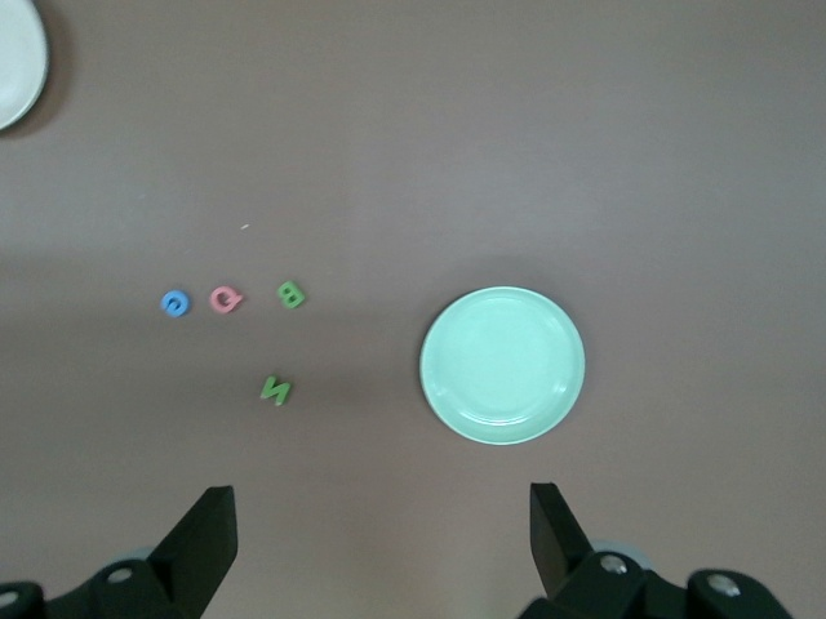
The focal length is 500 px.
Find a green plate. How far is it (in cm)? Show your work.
Position in the image: (503, 353)
Edge pixels: (421, 366), (584, 366)
Span in the image = 584 - 421 = 163 px
Real span ~ 19.9 cm
Distance = focal length * real span / span in the image = 500 * 19.9 / 163 = 61.0 cm
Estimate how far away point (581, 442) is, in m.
0.642
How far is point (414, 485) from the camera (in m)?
0.656
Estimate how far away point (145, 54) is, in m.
0.595
